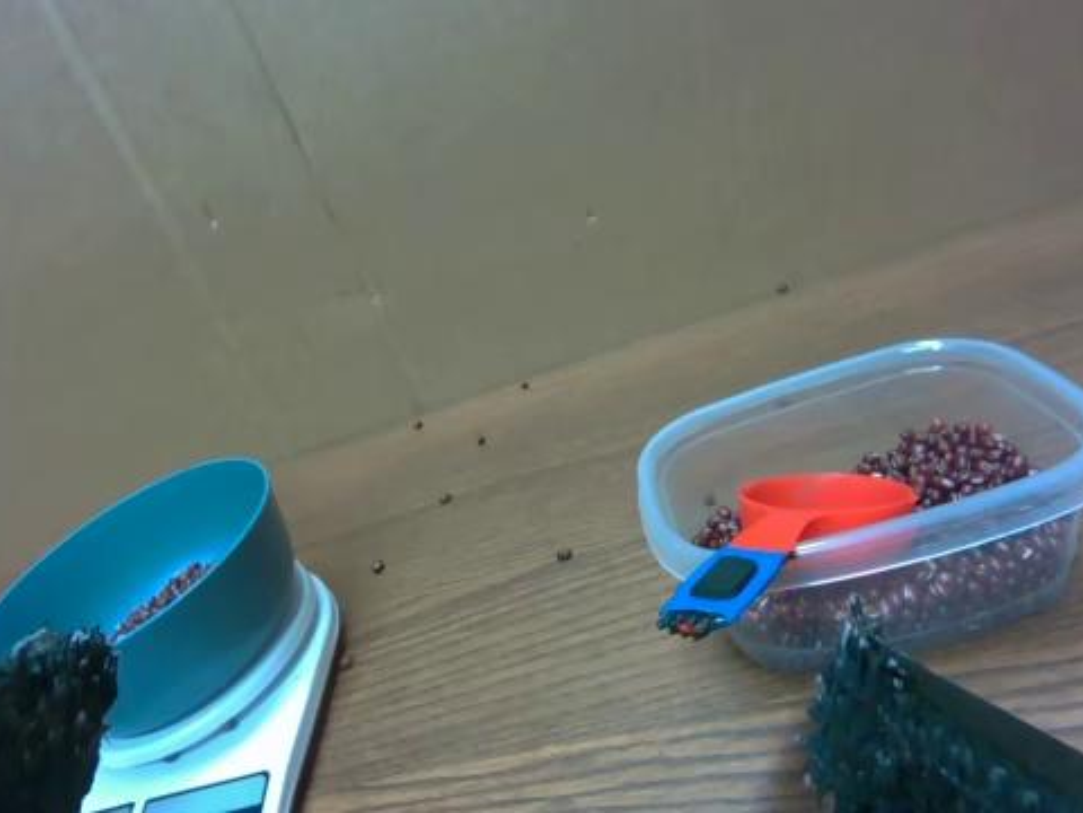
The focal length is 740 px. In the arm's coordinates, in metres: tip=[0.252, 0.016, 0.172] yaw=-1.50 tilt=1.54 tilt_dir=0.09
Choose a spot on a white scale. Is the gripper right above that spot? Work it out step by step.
White scale: at (215, 764)
Spot straight below the gripper: below the picture
Gap right in the picture ≈ -0.198 m
Gap up in the picture ≈ 0.159 m
Picture right, in the arm's axes = (cos(yaw), sin(yaw)) = (cos(-1.50), sin(-1.50)) = (0.071, -0.997)
Picture up, in the arm's axes = (-sin(yaw), cos(yaw)) = (0.997, 0.071)
Move = gap right × picture right + gap up × picture up = -0.198 × (0.071, -0.997) + 0.159 × (0.997, 0.071) = (0.144, 0.209) m
New position = tip + move = (0.252, 0.016) + (0.144, 0.209) = (0.396, 0.225) m
Length of the move = √(0.144² + 0.209²) = 0.254 m
Lined up (within 0.02 m)? 0.254 ≥ 0.02, so no
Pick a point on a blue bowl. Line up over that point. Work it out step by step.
Blue bowl: at (204, 518)
Spot straight below the gripper: below the picture
Gap right in the picture ≈ -0.231 m
Gap up in the picture ≈ 0.307 m
Picture right, in the arm's axes = (cos(yaw), sin(yaw)) = (cos(-1.50), sin(-1.50)) = (0.071, -0.997)
Picture up, in the arm's axes = (-sin(yaw), cos(yaw)) = (0.997, 0.071)
Move = gap right × picture right + gap up × picture up = -0.231 × (0.071, -0.997) + 0.307 × (0.997, 0.071) = (0.290, 0.252) m
New position = tip + move = (0.252, 0.016) + (0.290, 0.252) = (0.542, 0.268) m
Length of the move = √(0.290² + 0.252²) = 0.384 m
Lined up before moving (within 0.02 m)? 0.384 ≥ 0.02, so no
